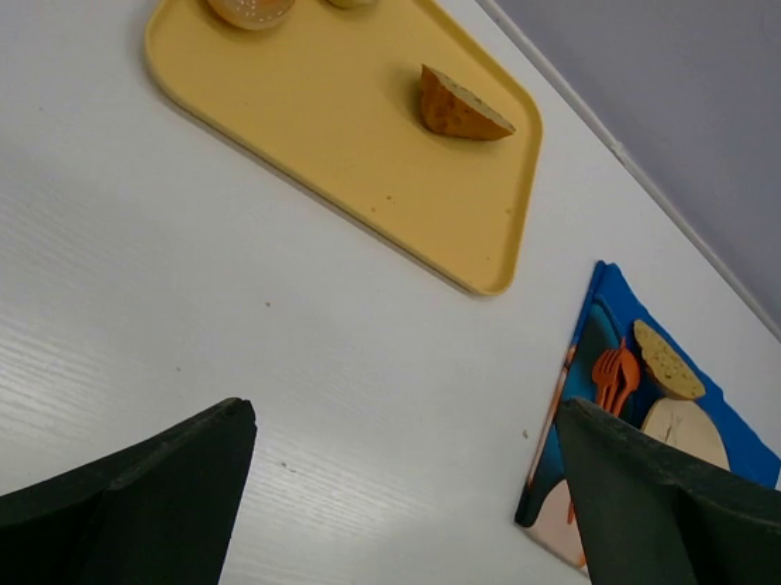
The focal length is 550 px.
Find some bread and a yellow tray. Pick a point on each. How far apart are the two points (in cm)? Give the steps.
Bread: pixel (668, 370), depth ≈ 54.2 cm
Yellow tray: pixel (315, 92), depth ≈ 38.0 cm
Offset in the image plane ≈ 37.4 cm
Depth offset = 54.2 - 38.0 = 16.2 cm
Straight-line distance = sqrt(offset in the image plane^2 + depth offset^2) = sqrt(37.4^2 + 16.2^2) = 40.8 cm
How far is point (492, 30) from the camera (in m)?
0.52
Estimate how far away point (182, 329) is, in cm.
30.2
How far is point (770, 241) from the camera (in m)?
0.71
